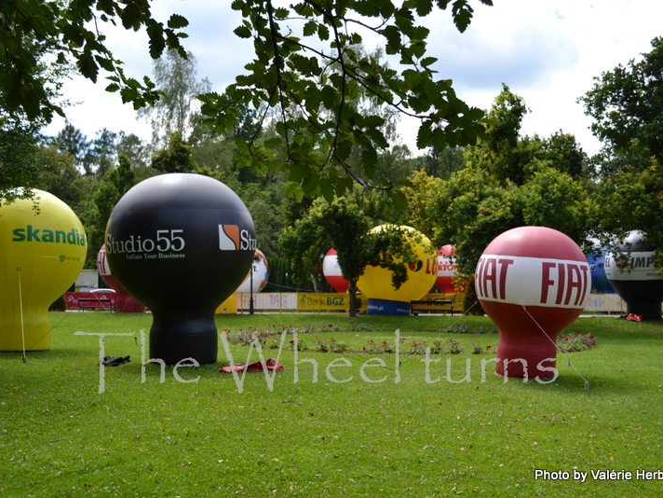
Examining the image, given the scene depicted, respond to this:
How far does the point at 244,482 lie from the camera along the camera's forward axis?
20.3ft

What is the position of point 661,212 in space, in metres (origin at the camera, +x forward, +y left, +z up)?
(24.90, -12.65, 1.41)

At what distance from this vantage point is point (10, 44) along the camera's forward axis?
4.45 metres

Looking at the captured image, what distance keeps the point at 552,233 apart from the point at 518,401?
3.61 meters

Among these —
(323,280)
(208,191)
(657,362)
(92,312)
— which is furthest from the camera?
(323,280)

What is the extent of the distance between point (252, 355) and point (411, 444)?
8.99 metres

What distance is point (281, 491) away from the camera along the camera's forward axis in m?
5.99

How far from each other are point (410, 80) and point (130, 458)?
4.94m

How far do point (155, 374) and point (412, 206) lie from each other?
31155 millimetres

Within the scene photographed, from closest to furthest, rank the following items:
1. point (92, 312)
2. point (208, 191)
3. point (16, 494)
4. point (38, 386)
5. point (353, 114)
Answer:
1. point (353, 114)
2. point (16, 494)
3. point (38, 386)
4. point (208, 191)
5. point (92, 312)

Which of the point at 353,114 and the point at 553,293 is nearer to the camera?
the point at 353,114

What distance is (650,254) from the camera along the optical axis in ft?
88.5

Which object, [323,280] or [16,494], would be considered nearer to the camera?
[16,494]

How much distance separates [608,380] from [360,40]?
10.3 m

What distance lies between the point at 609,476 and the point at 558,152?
2405 centimetres

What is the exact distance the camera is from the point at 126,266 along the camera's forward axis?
12.9m

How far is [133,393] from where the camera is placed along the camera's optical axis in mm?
10423

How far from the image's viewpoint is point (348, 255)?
2939cm

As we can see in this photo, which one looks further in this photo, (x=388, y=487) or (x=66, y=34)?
(x=388, y=487)

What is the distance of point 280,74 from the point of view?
17.6 ft

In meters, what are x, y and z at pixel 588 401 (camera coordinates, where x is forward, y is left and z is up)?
(10.39, -4.12, -2.44)

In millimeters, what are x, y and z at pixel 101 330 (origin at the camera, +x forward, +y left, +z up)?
(23956, 8602, -3041)

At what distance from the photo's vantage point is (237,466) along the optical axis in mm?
6623
